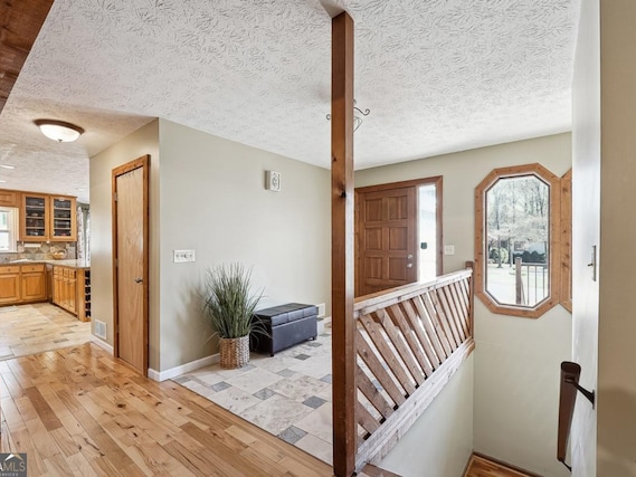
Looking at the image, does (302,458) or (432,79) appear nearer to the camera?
(302,458)

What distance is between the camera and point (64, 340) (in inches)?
162

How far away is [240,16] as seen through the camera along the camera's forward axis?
1.66 m

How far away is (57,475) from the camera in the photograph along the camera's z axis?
1697mm

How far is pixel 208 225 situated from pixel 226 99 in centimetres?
130

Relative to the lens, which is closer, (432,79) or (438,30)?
(438,30)

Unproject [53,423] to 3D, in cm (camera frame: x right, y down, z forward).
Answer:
(-183, 128, 217)

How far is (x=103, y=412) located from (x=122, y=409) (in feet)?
0.40

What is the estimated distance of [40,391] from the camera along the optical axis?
8.66 ft

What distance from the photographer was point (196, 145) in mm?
3227

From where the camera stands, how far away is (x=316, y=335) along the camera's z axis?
4.20m

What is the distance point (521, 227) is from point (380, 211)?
185 centimetres

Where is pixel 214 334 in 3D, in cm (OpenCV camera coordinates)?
(-111, 102, 336)

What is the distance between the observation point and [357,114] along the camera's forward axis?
296 centimetres

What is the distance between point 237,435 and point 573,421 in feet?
6.46

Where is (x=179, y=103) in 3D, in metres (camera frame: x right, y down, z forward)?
(-1.16, -1.13, 2.65)

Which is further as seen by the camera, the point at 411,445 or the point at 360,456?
the point at 411,445

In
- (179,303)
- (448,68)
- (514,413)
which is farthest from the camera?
(514,413)

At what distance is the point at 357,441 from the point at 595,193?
1.66m

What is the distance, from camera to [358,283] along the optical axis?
5106 millimetres

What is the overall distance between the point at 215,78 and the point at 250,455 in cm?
250

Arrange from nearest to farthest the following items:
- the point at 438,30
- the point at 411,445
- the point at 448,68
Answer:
the point at 438,30 → the point at 448,68 → the point at 411,445

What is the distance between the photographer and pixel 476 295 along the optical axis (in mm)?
4034
